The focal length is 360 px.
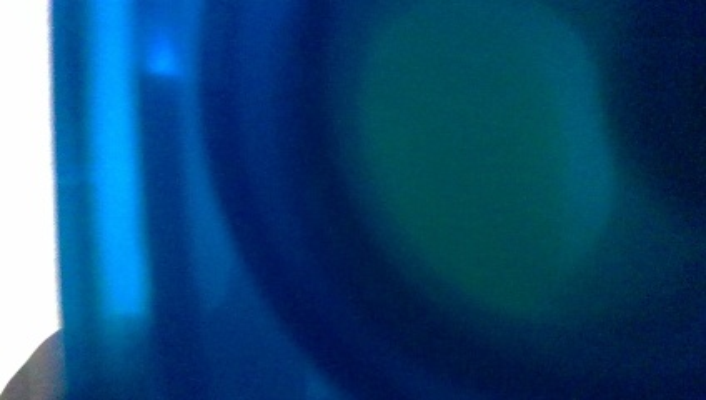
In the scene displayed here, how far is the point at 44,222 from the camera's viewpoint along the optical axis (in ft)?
0.80

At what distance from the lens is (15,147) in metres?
0.25

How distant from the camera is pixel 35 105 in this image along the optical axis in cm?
26.1

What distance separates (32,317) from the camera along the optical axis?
0.773 ft

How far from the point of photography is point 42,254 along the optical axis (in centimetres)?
23.7

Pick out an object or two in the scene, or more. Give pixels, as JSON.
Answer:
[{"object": "bottle", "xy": [417, 209]}]

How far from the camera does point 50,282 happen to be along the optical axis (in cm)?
23.7

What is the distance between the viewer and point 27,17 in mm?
267

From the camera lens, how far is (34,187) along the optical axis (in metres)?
0.25
